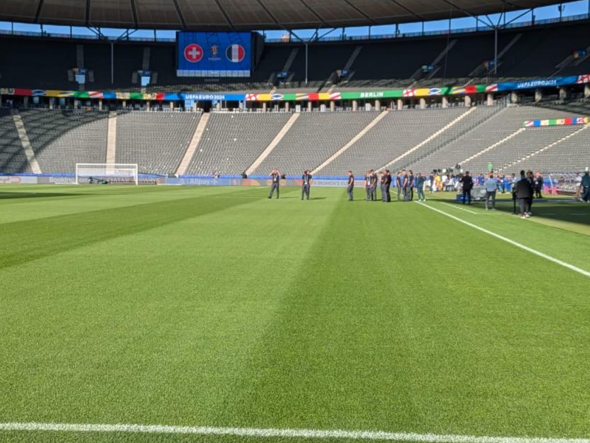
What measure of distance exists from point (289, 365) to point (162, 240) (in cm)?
818

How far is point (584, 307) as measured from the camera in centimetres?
624

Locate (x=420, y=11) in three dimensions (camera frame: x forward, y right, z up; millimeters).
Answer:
(64360, 14205, 23808)

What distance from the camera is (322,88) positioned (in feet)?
238

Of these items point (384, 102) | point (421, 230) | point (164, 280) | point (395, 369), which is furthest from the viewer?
point (384, 102)

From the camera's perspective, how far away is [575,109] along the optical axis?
54.0 m

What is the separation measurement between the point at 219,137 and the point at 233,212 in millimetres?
50109

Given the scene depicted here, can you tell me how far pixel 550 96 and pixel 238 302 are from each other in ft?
203

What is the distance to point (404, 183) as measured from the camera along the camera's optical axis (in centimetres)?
3013

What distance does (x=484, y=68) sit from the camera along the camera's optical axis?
65631 mm

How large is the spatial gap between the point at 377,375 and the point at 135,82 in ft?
252

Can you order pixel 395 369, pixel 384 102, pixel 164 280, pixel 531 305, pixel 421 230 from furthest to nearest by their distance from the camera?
pixel 384 102, pixel 421 230, pixel 164 280, pixel 531 305, pixel 395 369

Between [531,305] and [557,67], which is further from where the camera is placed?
[557,67]

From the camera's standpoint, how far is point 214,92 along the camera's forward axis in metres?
75.0

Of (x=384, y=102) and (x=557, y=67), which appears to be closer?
(x=557, y=67)

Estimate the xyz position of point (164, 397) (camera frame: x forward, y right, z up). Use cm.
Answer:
(373, -84, -113)

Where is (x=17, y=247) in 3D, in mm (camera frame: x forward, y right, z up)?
(10629, -5068, -469)

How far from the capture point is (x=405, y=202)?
28.7m

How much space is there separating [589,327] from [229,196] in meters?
27.4

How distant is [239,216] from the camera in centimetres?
1833

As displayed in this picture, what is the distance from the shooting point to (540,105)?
5757 cm

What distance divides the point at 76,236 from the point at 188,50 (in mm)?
67034
